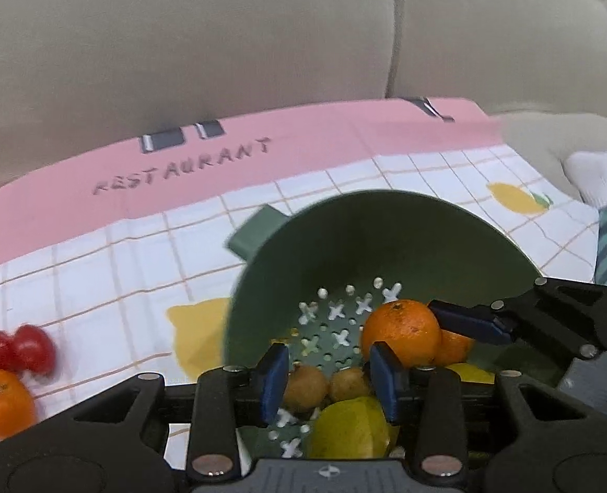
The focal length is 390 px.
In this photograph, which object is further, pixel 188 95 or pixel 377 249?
pixel 188 95

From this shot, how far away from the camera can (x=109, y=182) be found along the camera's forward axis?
315mm

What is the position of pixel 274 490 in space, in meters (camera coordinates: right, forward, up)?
(-0.005, 0.054, -0.039)

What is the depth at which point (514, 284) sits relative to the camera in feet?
0.74

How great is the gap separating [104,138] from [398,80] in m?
0.36

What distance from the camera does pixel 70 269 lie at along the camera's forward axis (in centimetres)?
25.6

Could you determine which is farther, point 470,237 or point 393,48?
point 393,48

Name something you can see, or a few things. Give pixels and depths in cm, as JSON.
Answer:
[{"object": "green colander bowl", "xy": [378, 234], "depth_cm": 24.3}, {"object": "cloth", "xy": [91, 276], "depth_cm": 25.5}, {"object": "yellow lemon", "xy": [350, 426], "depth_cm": 17.2}, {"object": "beige sofa seat", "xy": [169, 40], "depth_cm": 33.2}]

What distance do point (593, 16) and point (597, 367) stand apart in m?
0.83

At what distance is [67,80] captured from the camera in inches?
11.99

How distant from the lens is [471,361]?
22.4cm

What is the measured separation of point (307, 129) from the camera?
0.39 m

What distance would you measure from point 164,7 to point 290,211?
24.0 cm

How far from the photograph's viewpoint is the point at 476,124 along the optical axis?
0.44 m

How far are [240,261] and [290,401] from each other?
0.11m

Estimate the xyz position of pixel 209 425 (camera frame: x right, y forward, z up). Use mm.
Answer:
(-20, 74, -37)

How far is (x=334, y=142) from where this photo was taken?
0.38 m
